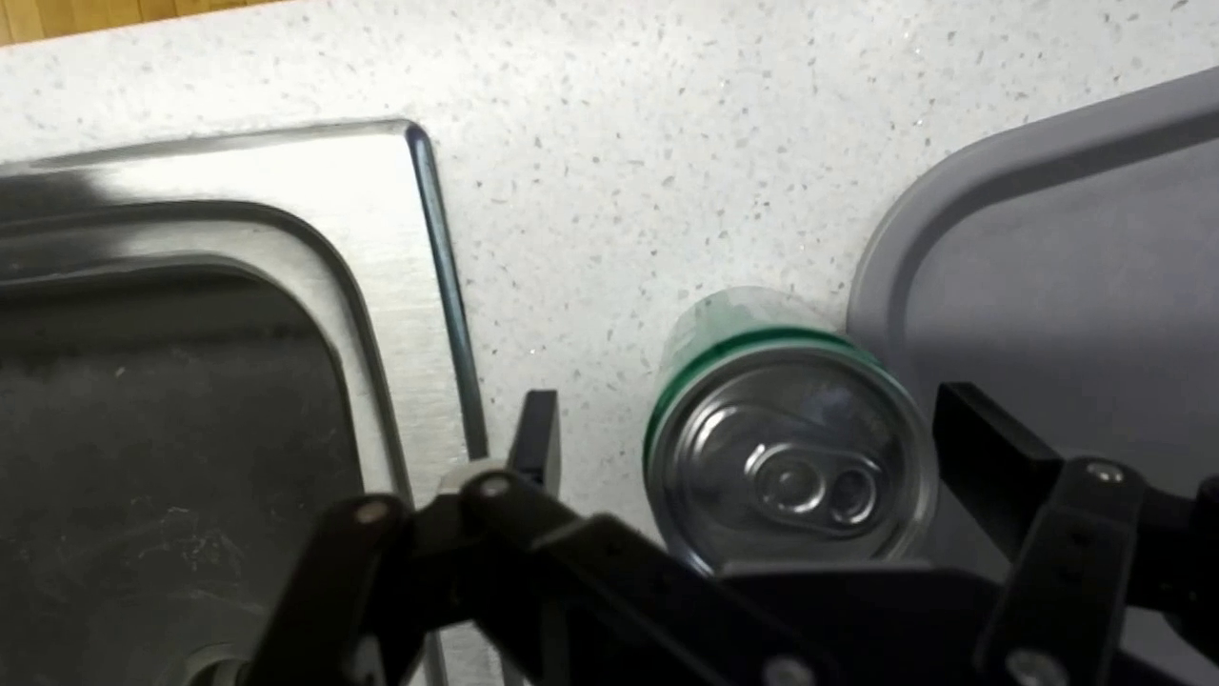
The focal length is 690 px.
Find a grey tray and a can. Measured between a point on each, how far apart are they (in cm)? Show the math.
Grey tray: pixel (1034, 293), depth ≈ 21.8 cm
Can: pixel (793, 470), depth ≈ 13.1 cm
Gap in the image plane ≈ 10.5 cm
Depth gap = 21.8 - 13.1 = 8.7 cm
Distance = √(gap in the image plane² + depth gap²) = √(10.5² + 8.7²) = 13.6 cm
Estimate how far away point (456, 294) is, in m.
0.237
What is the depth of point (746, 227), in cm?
22.5
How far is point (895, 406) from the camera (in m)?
0.128
